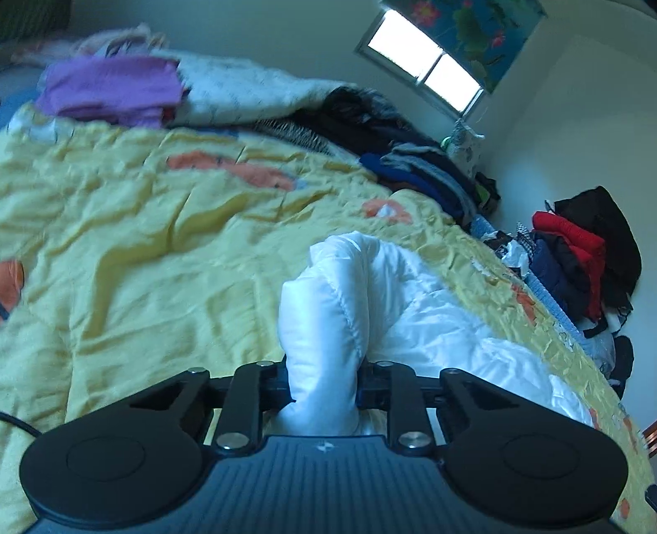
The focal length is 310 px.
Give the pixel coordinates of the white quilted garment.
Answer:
(433,314)

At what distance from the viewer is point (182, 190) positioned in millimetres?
285

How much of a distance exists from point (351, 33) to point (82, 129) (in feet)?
5.837

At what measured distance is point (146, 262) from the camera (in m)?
0.192

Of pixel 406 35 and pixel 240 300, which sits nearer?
pixel 240 300

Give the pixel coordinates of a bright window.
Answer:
(424, 69)

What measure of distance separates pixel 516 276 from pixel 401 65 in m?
1.709

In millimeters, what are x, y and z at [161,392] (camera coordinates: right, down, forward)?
(-48, 36, 76)

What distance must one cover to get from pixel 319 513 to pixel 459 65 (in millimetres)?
2527

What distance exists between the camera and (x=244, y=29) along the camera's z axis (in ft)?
4.321

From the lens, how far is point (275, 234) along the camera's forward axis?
0.301 m

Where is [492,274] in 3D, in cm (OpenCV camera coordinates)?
(34.4, 1.4, 59.3)

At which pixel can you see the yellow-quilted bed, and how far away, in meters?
(140, 246), 0.194 meters

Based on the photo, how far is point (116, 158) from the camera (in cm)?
27.9

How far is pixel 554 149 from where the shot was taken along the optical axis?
1925 millimetres

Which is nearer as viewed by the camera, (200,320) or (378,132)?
(200,320)

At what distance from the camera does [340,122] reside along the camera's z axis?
2.714 feet

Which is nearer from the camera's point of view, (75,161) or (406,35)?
(75,161)

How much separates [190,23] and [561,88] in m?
2.867

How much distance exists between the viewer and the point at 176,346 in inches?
6.18
